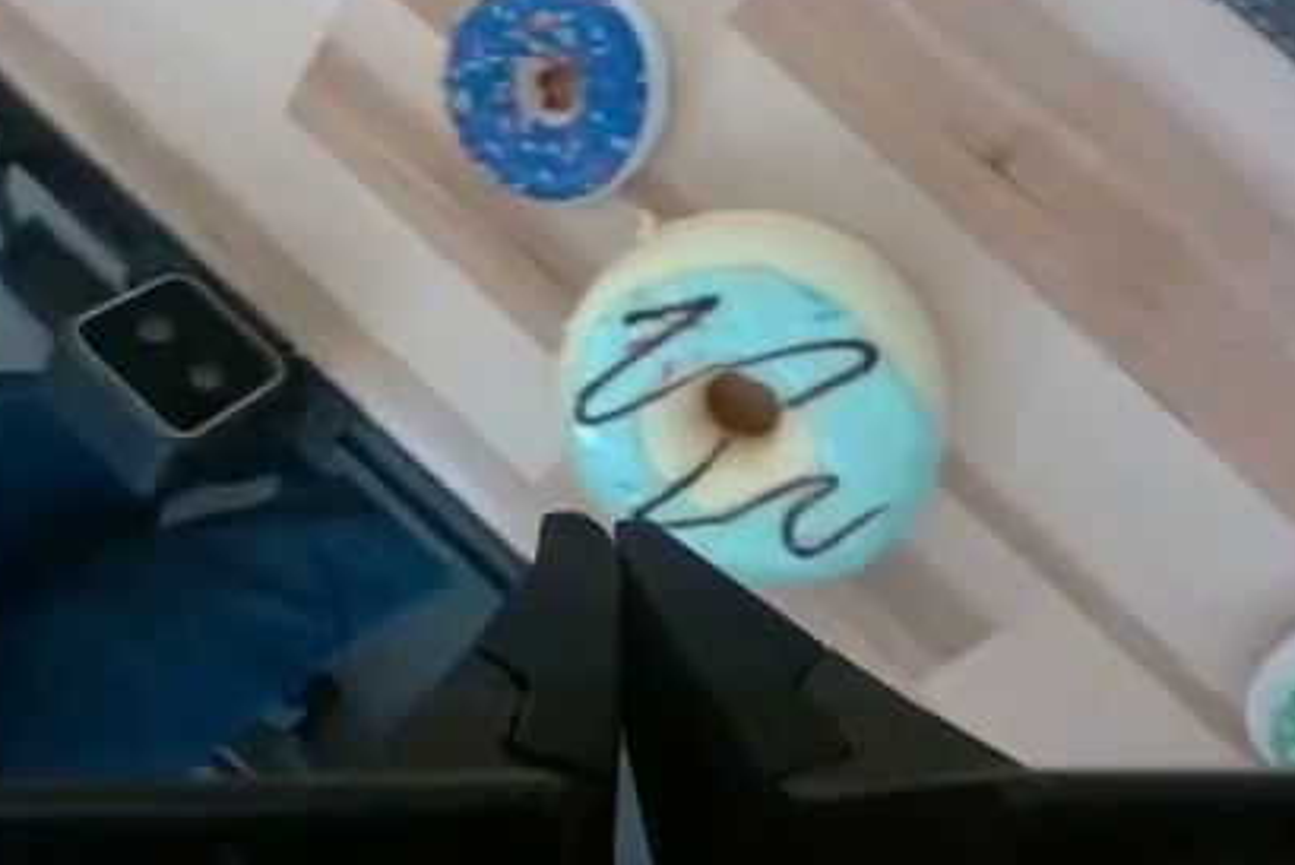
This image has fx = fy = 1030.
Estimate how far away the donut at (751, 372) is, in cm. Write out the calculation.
Actual span ≈ 7.6 cm
Edge pixels: (562, 399), (941, 399)
Apparent span = 941 - 562 = 379 px
Depth = focal length × actual span / apparent span = 1030 × 7.6 / 379 = 20.7 cm
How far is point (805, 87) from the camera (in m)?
0.20
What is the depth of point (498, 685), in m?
0.07
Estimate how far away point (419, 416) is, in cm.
27.6
